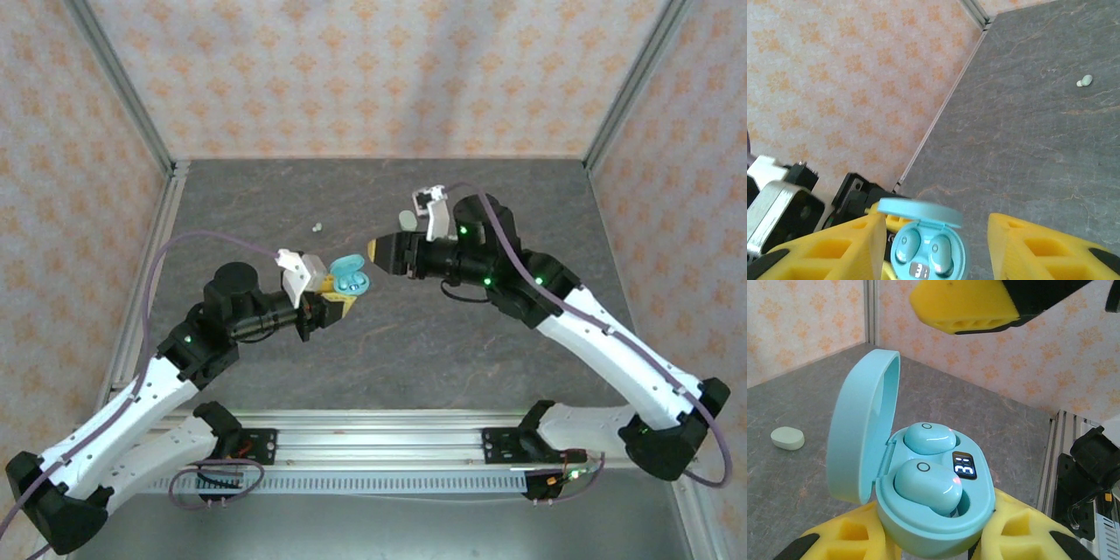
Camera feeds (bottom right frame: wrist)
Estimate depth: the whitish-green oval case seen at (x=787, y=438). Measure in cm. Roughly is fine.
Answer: approx. 43 centimetres
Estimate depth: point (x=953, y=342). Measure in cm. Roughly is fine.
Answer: approx. 76 centimetres
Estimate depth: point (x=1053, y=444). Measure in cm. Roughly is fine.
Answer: approx. 58 centimetres
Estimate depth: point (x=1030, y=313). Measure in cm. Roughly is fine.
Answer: approx. 14 centimetres
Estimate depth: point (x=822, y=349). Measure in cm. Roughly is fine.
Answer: approx. 74 centimetres
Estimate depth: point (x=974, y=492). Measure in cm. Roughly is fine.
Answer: approx. 7 centimetres
